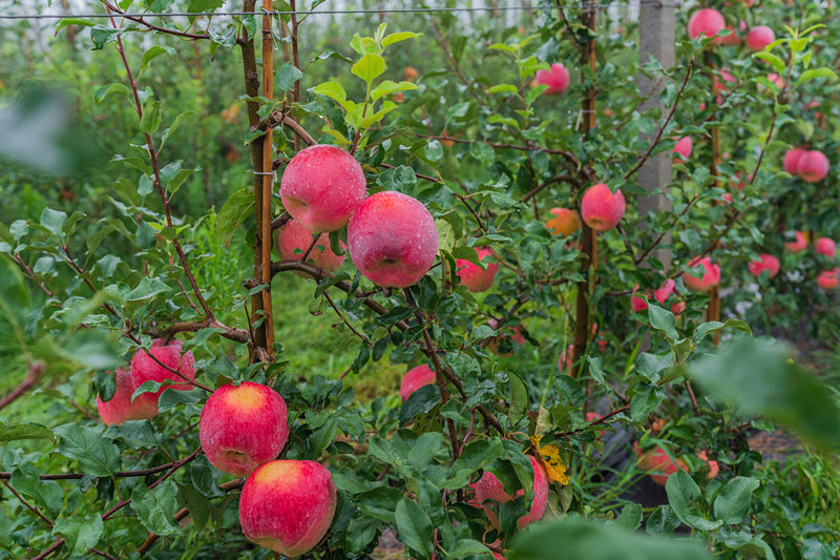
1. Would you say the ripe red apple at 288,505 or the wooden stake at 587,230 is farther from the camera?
the wooden stake
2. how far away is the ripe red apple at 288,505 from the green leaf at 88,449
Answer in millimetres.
205 millimetres
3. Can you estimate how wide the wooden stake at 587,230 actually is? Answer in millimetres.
23 millimetres
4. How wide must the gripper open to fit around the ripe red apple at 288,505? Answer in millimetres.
79 millimetres
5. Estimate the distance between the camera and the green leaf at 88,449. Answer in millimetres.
776 millimetres
